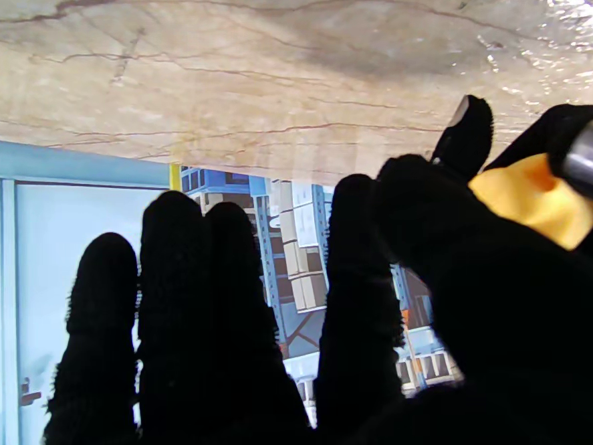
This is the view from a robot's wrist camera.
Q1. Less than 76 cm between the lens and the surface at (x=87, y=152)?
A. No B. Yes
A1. B

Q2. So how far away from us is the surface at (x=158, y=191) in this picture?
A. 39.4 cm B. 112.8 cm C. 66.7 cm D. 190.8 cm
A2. A

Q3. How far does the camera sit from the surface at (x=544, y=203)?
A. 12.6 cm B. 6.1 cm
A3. A

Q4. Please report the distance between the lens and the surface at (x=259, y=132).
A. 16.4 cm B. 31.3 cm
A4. B

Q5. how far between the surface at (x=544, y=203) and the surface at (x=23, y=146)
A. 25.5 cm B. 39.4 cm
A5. B

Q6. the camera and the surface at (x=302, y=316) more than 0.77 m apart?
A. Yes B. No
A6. B

